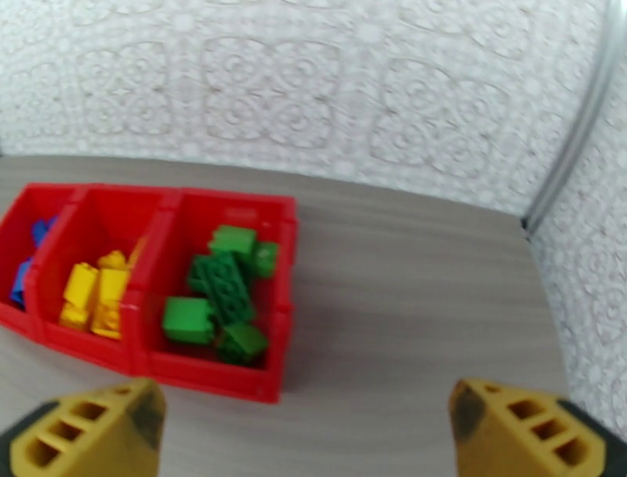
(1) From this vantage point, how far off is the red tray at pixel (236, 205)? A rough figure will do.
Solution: 0.31 m
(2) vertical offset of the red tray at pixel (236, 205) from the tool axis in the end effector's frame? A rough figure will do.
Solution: 0.03 m down
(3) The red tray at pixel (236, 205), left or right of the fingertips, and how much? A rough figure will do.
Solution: 0.07 m left
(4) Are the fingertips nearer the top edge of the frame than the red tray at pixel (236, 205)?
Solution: no
